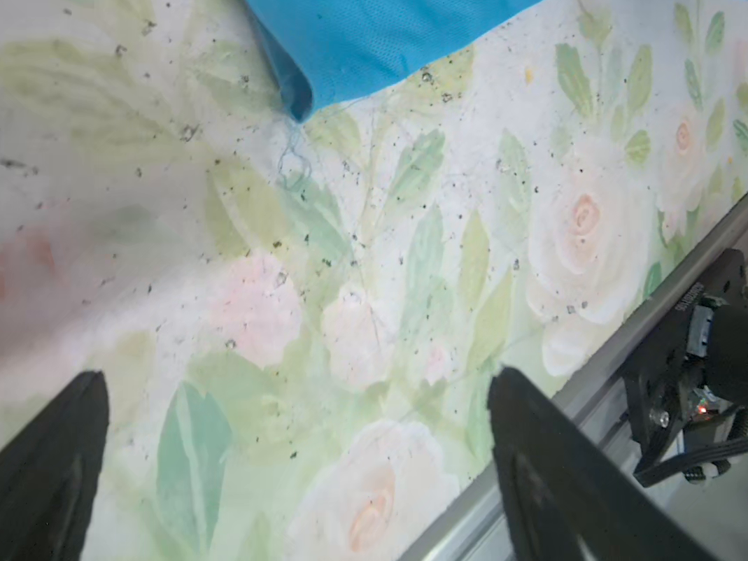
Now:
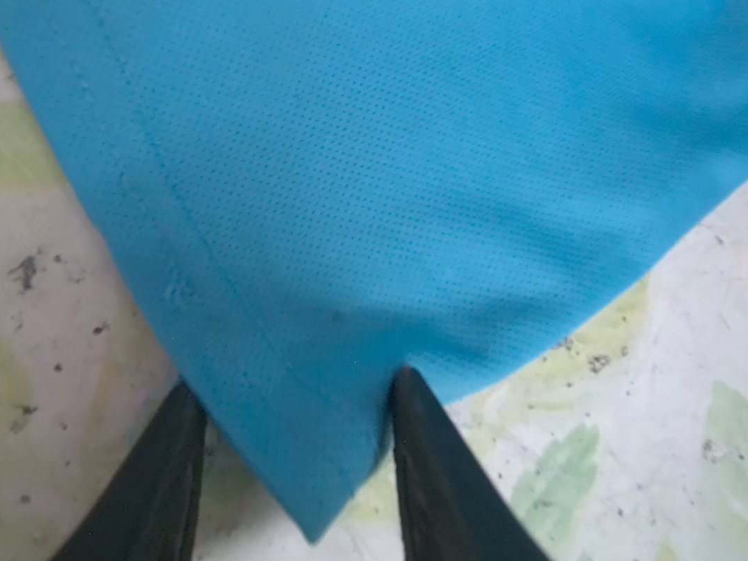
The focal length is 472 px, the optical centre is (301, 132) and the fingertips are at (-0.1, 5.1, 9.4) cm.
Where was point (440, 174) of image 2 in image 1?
out of view
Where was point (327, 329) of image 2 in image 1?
[314, 21]
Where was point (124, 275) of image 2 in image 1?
out of view
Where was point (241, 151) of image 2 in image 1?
out of view
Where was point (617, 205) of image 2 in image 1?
[459, 0]
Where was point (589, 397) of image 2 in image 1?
[441, 115]
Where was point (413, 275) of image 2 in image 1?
[356, 7]
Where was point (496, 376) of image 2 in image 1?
[396, 77]
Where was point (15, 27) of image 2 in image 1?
out of view
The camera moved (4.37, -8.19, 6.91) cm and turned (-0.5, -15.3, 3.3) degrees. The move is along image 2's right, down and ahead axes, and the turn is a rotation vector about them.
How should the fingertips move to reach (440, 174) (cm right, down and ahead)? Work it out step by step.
In image 1: out of view, so can't triangulate
Depth ≈ 10.8 cm
Right of the camera = (x − centre x) × depth / focal length = (440 − 301) × 10.8 / 472 = 3.2 cm
Down from the camera = (y − centre y) × depth / focal length = (174 − 132) × 10.8 / 472 = 1.0 cm
Offset = (right, down, depth) − fingertips = (3.2, 1.0, 10.8) − (-0.1, 5.1, 9.4) = (3.3, -4.1, 1.4) cm
Would closing now pinch that exact spot? no
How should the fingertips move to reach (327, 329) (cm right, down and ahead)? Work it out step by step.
In image 1: (314, 21)
Lens distortion: small
With the camera's turn undone = (314, 21) rotated by (0.5, 15.3, -3.3) degrees = (437, 7)
Disparity in y = 7 − 329 = -322 px
Pixels from centre = 7 − 132 = -125 px
Depth = (focal length × move down − pixels from centre × move ahead) / disparity = (472 × (-8.19) − (-125) × 6.91) / (-322) = (-3865.68 − (-863.75)) / (-322) = -3001.93 / (-322) = 9.3 cm
Right of the camera ≈ 0.5 cm
Down from the camera ≈ 3.7 cm
Offset = (right, down, depth) − fingertips = (0.5, 3.7, 9.3) − (-0.1, 5.1, 9.4) = (0.6, -1.4, -0.1) cm
Would closing now pinch that exact spot? maybe
